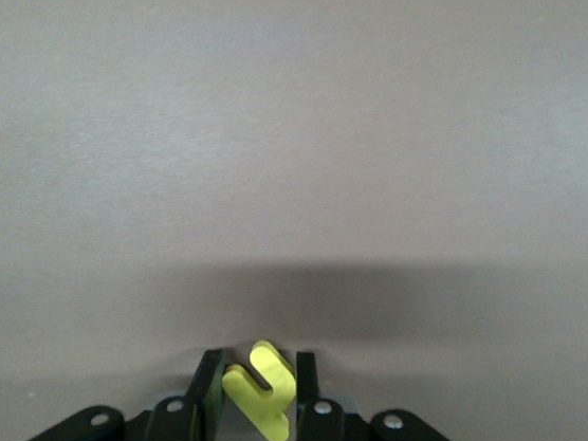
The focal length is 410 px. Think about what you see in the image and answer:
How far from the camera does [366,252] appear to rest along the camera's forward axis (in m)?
0.167

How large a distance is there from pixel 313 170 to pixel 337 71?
41mm

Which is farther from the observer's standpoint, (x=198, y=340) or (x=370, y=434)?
(x=198, y=340)

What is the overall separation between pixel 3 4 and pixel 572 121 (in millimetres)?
233

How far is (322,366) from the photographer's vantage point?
0.544 feet

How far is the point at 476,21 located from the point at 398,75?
4.0 centimetres

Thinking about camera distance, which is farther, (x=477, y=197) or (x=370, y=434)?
(x=477, y=197)

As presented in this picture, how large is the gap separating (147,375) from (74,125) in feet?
0.336

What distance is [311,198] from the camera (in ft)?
0.542

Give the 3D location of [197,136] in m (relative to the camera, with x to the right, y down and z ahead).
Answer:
(-0.038, -0.033, 0.161)

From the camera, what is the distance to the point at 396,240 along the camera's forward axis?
0.168 m

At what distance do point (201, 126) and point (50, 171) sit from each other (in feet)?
0.200

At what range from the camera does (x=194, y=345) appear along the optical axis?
6.36 inches

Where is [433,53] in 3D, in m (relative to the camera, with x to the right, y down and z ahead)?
(0.057, -0.068, 0.169)

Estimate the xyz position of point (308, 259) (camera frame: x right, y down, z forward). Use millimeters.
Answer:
(6, 16, 165)

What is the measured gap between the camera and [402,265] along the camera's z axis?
168 millimetres

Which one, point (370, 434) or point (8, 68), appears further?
point (8, 68)

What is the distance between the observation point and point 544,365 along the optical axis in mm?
174

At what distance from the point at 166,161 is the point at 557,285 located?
0.171 meters

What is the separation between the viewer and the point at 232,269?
163 millimetres

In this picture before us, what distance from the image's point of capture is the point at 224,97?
162 millimetres
